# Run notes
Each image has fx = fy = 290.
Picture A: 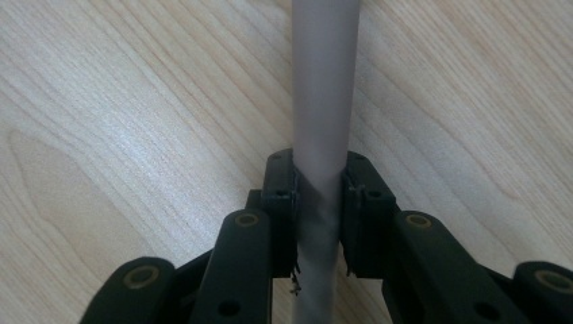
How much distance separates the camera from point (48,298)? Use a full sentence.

Point (48,298) lies at roughly 109 mm from the camera.

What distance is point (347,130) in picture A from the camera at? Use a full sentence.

The distance from the camera to point (347,130) in picture A is 80 mm.

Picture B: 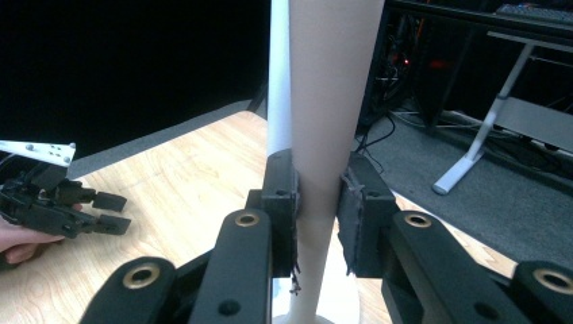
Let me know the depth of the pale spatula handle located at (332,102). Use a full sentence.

The estimated depth of the pale spatula handle located at (332,102) from the camera is 71 mm.

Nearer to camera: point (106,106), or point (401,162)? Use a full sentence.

The nearer to the camera, of point (106,106) and point (401,162), is point (106,106).

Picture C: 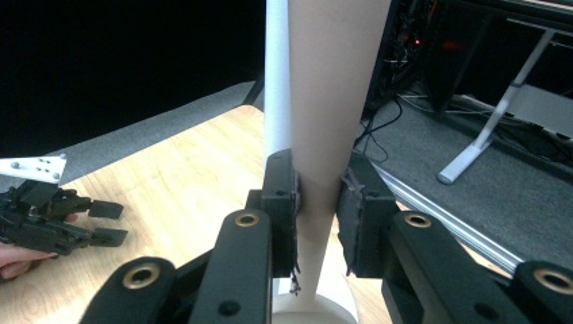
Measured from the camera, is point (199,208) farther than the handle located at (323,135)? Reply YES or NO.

YES

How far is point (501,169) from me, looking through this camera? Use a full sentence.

From where the picture was taken, point (501,169) is about 1465 mm away.

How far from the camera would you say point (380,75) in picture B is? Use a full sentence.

The image puts point (380,75) in picture B at a depth of 1731 mm.

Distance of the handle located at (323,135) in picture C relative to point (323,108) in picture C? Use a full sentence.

The distance from point (323,108) in picture C to the handle located at (323,135) in picture C is 8 mm.

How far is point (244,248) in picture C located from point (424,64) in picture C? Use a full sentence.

In the real scene, point (244,248) in picture C and point (424,64) in picture C are separated by 2184 mm, point to point.

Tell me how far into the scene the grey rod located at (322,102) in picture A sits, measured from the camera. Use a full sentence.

The z-distance from the camera to the grey rod located at (322,102) in picture A is 72 mm.

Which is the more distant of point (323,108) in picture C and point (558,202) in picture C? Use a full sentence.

Of the pair point (323,108) in picture C and point (558,202) in picture C, the one farther out is point (558,202) in picture C.

